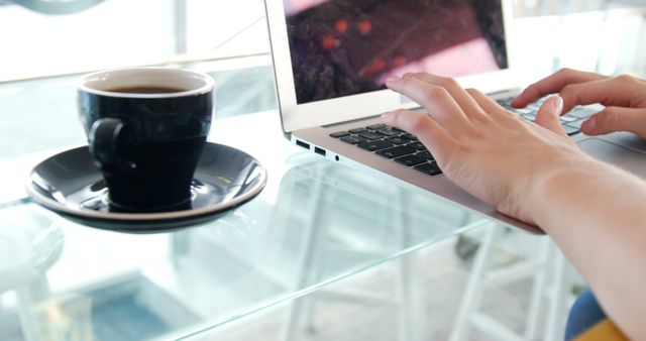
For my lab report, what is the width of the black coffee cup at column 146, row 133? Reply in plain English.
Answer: Measured across, the black coffee cup at column 146, row 133 comes to 9.3 cm.
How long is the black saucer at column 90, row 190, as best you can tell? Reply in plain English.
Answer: Physically, the black saucer at column 90, row 190 is about 15.9 cm in length.
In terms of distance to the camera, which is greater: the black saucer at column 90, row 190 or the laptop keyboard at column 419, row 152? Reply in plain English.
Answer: Of the black saucer at column 90, row 190 and the laptop keyboard at column 419, row 152, the one farther from the camera is the laptop keyboard.
